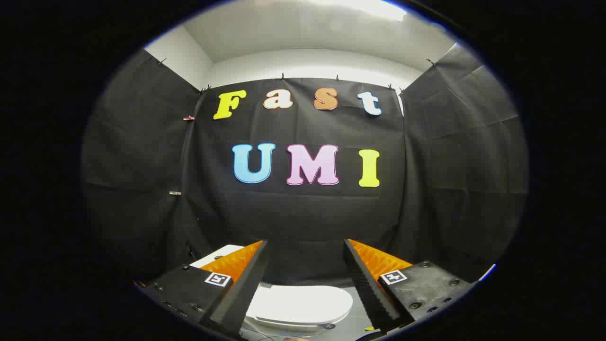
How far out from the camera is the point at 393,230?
105.2 centimetres

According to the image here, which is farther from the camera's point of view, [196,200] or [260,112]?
[260,112]

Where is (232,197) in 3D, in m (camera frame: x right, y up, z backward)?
(-0.529, -0.168, -0.997)

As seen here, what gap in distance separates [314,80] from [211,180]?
56.91 inches

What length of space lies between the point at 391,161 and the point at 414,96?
87.4 cm

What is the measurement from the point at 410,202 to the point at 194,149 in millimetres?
1836

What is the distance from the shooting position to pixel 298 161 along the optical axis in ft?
3.578

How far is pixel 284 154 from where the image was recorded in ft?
3.608

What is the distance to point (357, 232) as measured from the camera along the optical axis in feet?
3.310

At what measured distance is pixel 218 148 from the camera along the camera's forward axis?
3.539ft

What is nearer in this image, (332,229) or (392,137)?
(332,229)

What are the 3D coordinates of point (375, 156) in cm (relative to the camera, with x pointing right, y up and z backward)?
(54.1, 18.5, -113.8)

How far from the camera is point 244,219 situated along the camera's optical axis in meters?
0.978

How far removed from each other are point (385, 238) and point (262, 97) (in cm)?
177.3

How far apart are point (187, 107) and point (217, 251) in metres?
1.520

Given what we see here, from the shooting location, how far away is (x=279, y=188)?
1.032 m

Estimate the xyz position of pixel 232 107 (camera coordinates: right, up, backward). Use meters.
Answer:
(-0.707, 0.751, -1.202)

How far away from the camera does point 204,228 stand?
969 mm

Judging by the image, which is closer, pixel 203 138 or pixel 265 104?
pixel 203 138

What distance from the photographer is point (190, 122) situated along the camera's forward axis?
1.111m

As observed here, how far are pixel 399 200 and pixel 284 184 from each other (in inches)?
35.91
